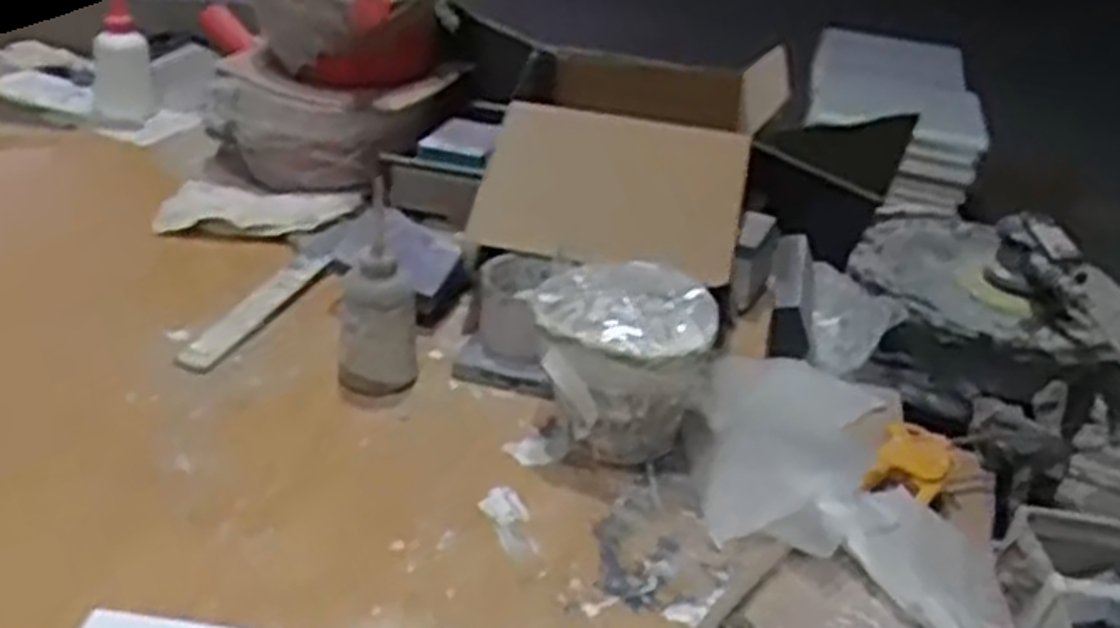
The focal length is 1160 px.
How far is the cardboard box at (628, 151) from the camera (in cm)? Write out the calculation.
Edge pixels: (467, 239), (785, 50)
True size ≈ 37.3 cm
Size in the image = √((785 - 467)² + (239 - 50)²) = 370 px
Distance from the camera = focal length · true size / size in the image = 1160 · 37.3 / 370 = 116.9 cm
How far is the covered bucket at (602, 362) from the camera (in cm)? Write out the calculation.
Edge pixels: (517, 296), (714, 297)
True size ≈ 14.7 cm
Size in the image = √((714 - 517)² + (297 - 296)²) = 197 px
Distance from the camera = focal length · true size / size in the image = 1160 · 14.7 / 197 = 86.6 cm
